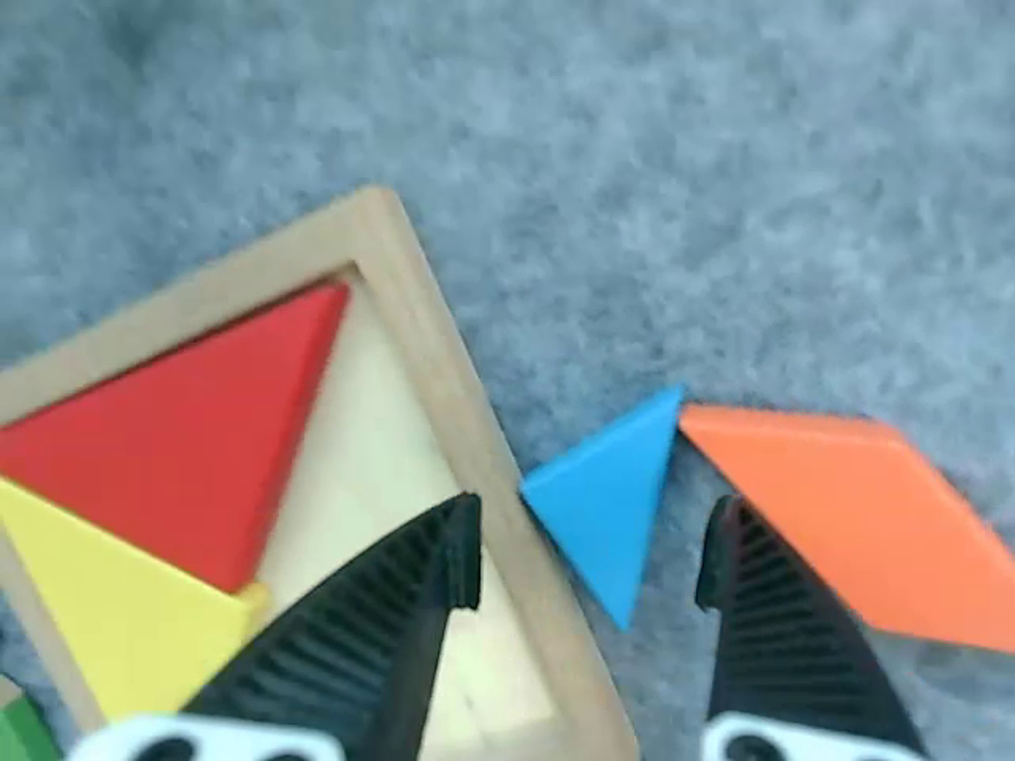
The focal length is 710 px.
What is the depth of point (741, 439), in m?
0.118
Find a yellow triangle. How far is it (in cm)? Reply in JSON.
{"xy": [149, 633], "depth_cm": 15.2}
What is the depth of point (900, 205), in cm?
11.3
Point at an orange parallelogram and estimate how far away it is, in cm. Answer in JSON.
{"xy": [844, 487], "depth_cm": 11.5}
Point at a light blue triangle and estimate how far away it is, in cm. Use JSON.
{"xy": [593, 498], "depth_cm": 12.7}
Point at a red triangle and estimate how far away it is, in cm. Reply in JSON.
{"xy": [170, 455], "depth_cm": 14.3}
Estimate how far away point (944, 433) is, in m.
0.119
